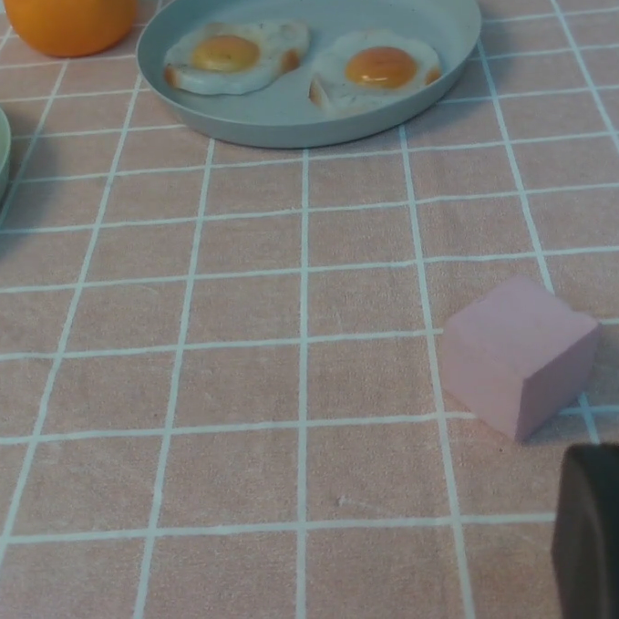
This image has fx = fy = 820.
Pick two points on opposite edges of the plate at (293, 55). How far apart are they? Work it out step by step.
True span ≈ 17.7 cm
Opposite edges: (137, 55), (468, 55)
Span in pixels = 468 - 137 = 331 px
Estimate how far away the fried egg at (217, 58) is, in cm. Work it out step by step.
True span ≈ 7.7 cm
Opposite edges: (165, 60), (304, 56)
Span in pixels = √((304 - 165)² + (60 - 56)²) = 139 px
Depth = focal length × true span / span in pixels = 820 × 7.7 / 139 = 45.4 cm
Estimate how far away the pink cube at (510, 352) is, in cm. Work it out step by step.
True span ≈ 5.0 cm
Opposite edges: (453, 316), (578, 395)
Span in pixels = √((578 - 453)² + (395 - 316)²) = 148 px
Depth = focal length × true span / span in pixels = 820 × 5.0 / 148 = 27.7 cm
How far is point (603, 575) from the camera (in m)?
0.08
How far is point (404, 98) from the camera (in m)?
0.39
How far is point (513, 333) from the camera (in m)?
0.26
